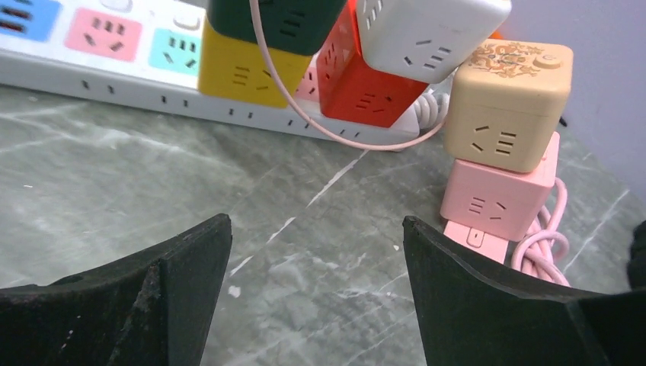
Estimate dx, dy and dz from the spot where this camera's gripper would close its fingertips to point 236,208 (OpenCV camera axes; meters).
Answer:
(-0.054, -0.001, 0.065)

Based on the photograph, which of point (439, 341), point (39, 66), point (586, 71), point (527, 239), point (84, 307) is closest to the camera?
point (84, 307)

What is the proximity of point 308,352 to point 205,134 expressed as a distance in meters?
0.16

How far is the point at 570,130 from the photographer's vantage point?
444mm

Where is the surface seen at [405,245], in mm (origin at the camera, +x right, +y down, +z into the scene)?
(34, 28, 145)

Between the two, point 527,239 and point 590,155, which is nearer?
point 527,239

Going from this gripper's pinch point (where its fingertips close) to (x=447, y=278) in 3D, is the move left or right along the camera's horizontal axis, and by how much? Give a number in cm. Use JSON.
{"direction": "right", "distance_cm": 3.9}

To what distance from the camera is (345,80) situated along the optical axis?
209 millimetres

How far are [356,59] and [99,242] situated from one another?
6.90 inches

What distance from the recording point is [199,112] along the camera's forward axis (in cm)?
22.3

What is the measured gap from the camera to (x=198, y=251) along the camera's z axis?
111 millimetres

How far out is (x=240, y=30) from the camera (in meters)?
0.15

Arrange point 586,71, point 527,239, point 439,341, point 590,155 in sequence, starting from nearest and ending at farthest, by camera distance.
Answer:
1. point 439,341
2. point 527,239
3. point 586,71
4. point 590,155

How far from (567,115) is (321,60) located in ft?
1.23

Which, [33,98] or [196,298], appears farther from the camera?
[33,98]

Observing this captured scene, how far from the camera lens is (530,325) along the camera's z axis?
5.5 cm

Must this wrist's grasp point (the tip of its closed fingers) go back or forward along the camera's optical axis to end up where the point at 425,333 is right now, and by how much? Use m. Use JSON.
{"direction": "back", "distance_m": 0.034}

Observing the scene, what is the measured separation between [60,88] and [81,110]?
15mm

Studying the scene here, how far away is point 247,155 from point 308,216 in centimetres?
6.1

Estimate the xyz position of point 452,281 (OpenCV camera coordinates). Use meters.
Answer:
(0.033, 0.027, 0.089)

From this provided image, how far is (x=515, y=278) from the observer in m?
0.08

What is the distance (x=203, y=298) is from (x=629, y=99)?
1.651ft

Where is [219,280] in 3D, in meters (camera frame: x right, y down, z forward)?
(-0.044, 0.040, 0.132)

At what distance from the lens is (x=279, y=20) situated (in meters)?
0.15

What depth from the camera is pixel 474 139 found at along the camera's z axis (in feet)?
0.65

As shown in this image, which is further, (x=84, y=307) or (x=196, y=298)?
(x=196, y=298)

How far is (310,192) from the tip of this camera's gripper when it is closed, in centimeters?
9.3
